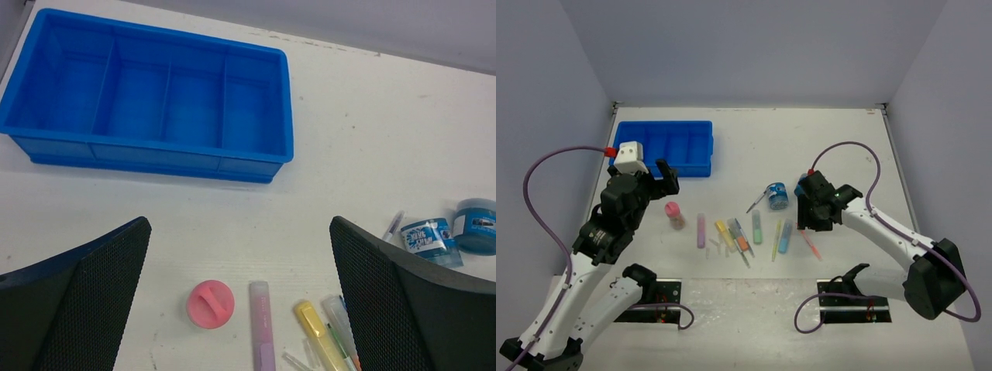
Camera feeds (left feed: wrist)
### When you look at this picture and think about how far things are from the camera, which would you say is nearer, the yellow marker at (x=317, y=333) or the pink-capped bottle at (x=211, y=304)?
Looks like the pink-capped bottle.

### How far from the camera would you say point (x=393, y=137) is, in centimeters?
56.0 centimeters, roughly.

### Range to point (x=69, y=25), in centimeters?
About 40.9 centimeters from the camera.

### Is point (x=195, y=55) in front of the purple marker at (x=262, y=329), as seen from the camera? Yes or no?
no

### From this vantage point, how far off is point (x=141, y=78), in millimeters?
Close to 480 millimeters.

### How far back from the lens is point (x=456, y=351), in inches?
Close to 2.5 inches.

